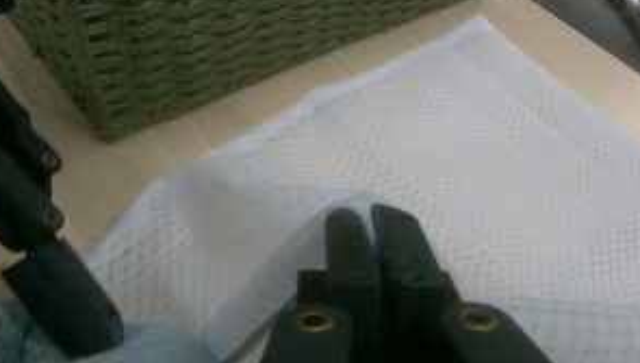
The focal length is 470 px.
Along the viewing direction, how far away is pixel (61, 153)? About 0.265 m.
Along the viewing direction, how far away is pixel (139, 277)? About 0.218 m.
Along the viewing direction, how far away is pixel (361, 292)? About 0.077 m.
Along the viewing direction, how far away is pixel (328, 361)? About 0.060 m.
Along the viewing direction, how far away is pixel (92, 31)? About 0.226 m.
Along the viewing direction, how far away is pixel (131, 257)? About 0.222 m.
